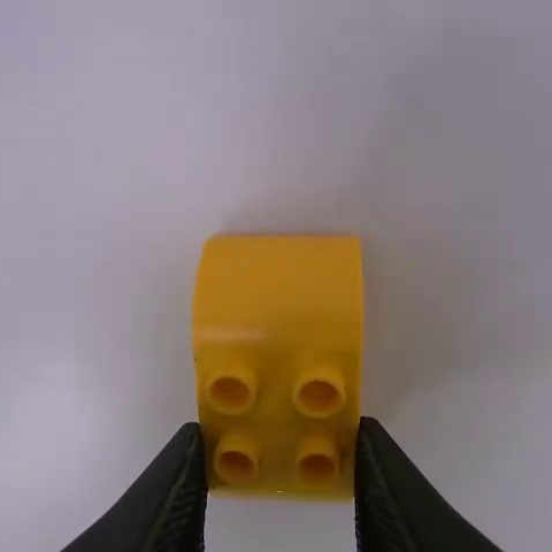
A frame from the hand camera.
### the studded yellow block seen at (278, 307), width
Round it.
3 cm

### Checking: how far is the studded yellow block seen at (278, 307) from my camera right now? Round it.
8 cm

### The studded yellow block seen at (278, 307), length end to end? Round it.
5 cm

